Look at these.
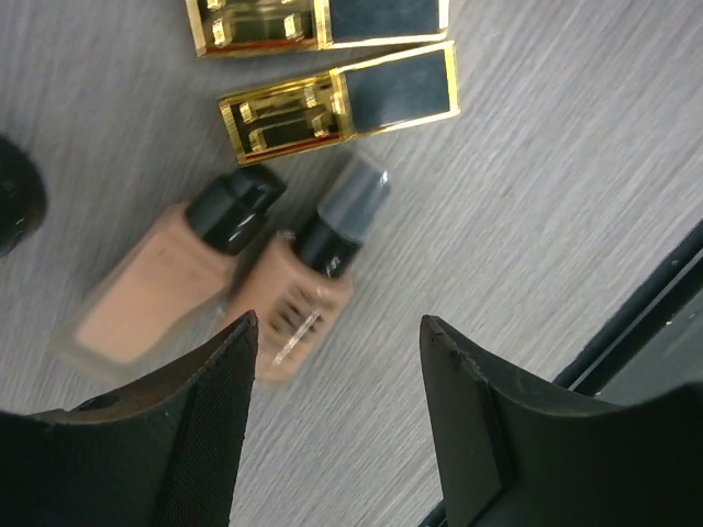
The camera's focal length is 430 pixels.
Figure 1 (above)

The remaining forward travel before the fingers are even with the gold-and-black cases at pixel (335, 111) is 1.7 inches.
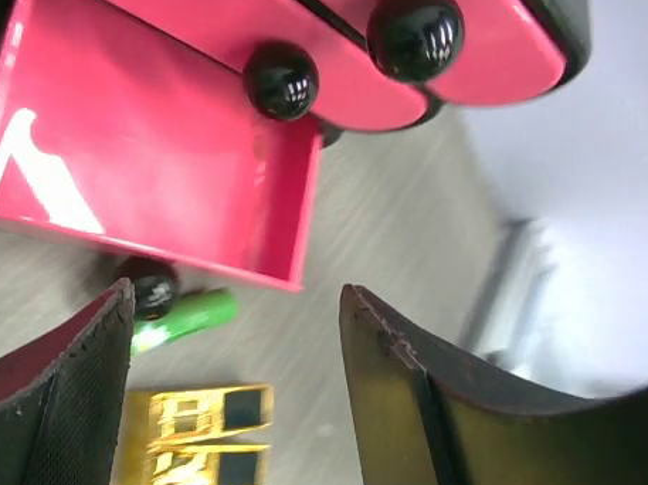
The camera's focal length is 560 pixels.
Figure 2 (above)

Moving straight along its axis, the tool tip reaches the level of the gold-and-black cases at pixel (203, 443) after 0.4 inches.
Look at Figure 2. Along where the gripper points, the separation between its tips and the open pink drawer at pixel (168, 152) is 5.2 inches.
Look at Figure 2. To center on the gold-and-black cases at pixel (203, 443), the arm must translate left.
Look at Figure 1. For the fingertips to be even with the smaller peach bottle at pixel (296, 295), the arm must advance 0.3 inches.
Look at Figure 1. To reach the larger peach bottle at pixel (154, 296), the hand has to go left.
